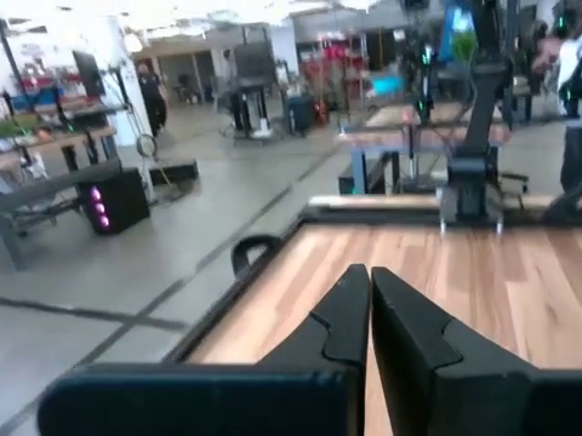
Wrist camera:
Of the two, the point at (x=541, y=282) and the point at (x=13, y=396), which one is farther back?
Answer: The point at (x=13, y=396).
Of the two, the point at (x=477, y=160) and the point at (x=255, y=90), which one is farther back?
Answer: The point at (x=255, y=90).
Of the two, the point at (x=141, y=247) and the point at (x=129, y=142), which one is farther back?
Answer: The point at (x=129, y=142).
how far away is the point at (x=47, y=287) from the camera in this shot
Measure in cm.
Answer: Approximately 287 centimetres.
